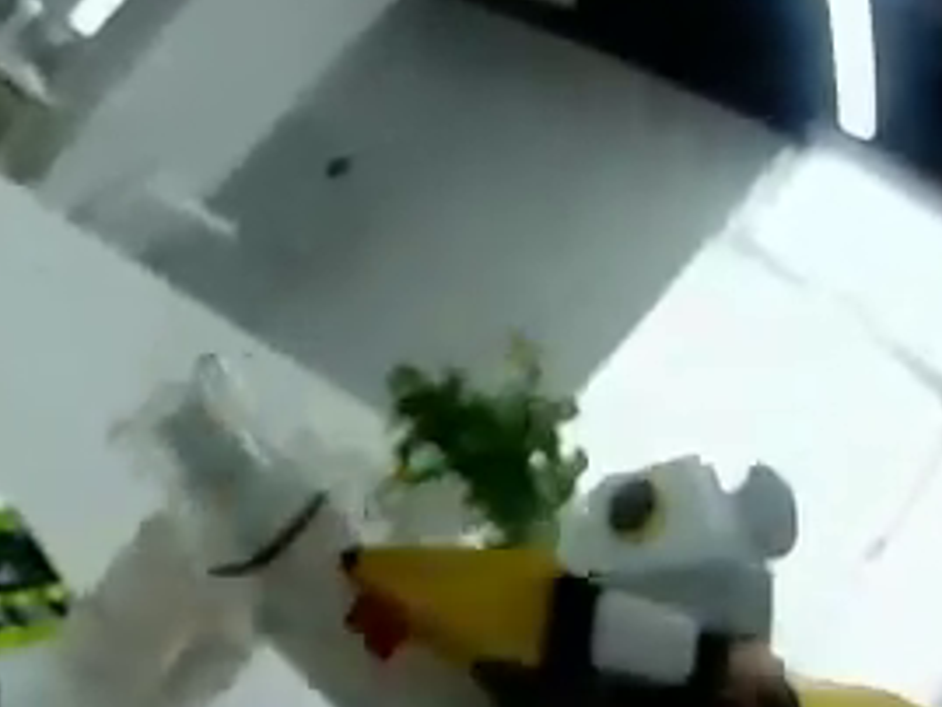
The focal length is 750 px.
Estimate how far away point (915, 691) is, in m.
1.742
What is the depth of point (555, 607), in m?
0.167
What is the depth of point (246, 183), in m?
3.999
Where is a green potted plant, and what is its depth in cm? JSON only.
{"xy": [478, 439], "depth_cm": 111.9}
